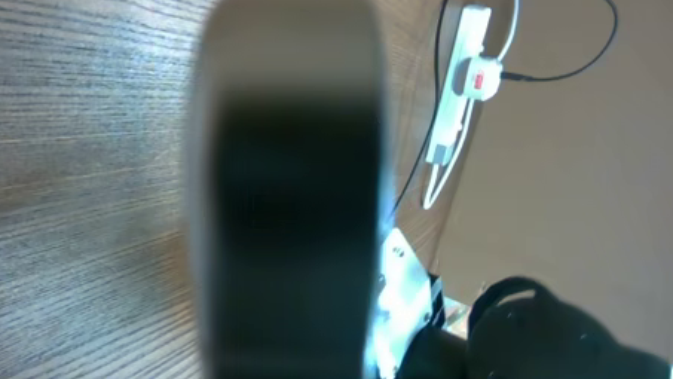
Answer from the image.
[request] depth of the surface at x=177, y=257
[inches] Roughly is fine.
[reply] 9 inches.
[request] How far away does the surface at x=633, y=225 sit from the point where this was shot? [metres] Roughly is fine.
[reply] 0.90 metres.
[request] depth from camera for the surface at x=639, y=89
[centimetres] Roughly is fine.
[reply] 88 centimetres.
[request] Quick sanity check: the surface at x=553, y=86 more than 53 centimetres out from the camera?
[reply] Yes.
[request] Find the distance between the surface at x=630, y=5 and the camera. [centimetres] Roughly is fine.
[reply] 87 centimetres.
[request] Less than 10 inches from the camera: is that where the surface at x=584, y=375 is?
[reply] Yes.
